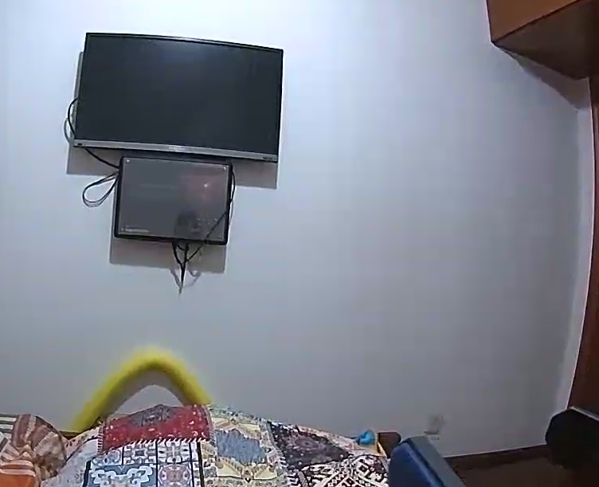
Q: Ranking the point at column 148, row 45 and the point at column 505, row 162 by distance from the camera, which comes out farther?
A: point at column 505, row 162
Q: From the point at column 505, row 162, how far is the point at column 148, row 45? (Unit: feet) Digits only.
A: 5.4
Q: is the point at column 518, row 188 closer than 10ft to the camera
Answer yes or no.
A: yes
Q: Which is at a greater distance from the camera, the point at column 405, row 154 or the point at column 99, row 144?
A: point at column 405, row 154
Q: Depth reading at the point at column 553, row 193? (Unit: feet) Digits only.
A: 7.5
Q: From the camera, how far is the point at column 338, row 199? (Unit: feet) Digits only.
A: 6.3
